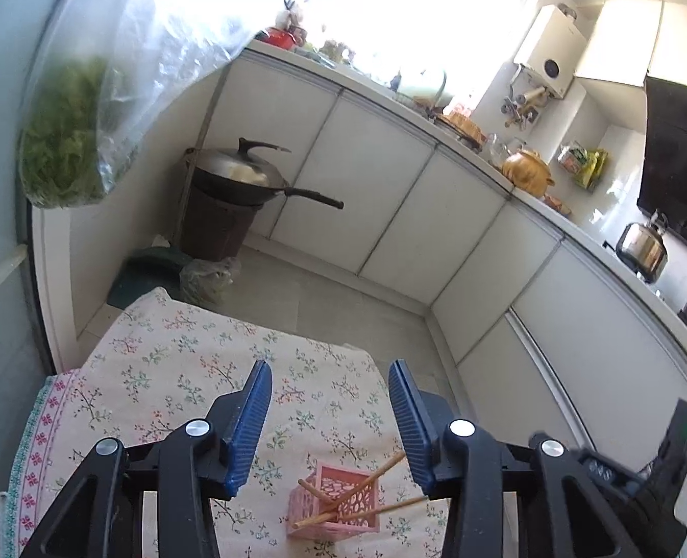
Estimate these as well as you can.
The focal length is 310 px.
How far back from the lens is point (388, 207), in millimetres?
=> 1195 mm
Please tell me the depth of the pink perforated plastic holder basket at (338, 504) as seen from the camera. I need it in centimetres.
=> 29 cm
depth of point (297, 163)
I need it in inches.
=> 42 in
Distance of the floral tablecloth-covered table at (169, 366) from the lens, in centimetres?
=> 40 cm
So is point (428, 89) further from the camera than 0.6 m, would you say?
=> Yes
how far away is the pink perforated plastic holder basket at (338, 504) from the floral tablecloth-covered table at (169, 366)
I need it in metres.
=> 0.30 m
